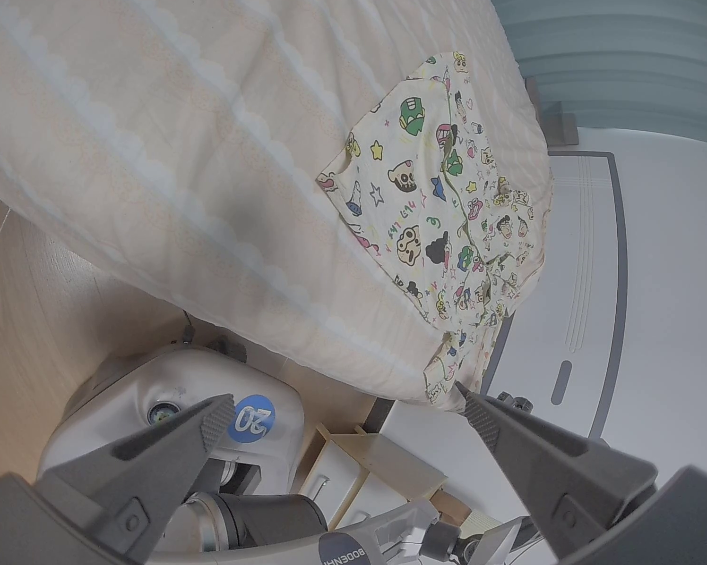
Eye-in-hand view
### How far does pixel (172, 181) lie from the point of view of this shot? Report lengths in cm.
12.8

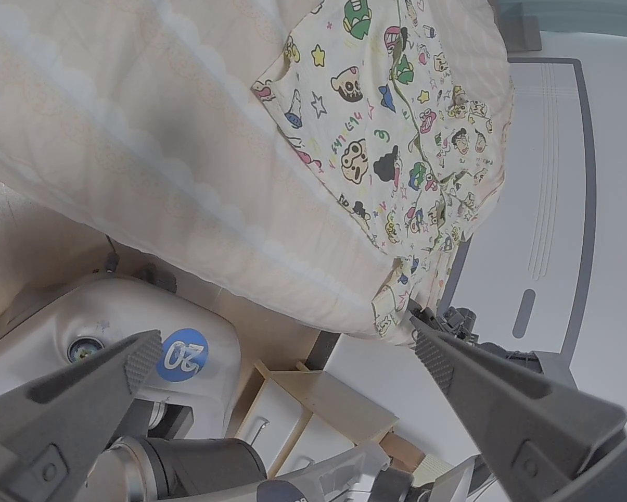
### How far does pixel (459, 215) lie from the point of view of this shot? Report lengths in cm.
65.0

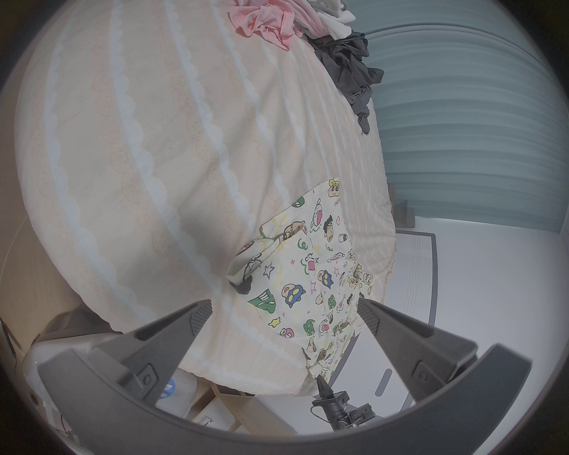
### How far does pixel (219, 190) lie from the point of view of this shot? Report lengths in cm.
15.6

